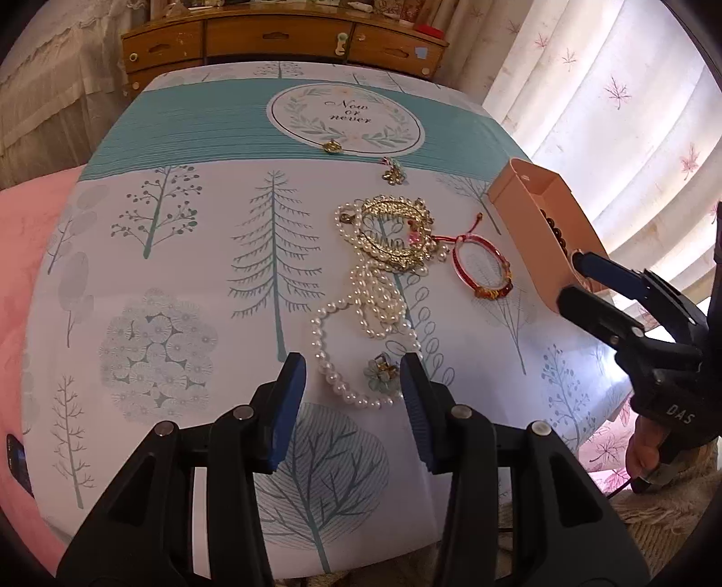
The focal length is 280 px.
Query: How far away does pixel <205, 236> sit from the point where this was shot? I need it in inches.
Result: 7.1 in
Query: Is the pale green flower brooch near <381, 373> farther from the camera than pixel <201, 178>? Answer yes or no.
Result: No
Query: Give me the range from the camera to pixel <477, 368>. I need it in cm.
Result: 17.7 cm
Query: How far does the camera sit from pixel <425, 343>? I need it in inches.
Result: 7.0 in
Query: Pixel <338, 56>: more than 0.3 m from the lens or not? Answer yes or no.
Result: Yes
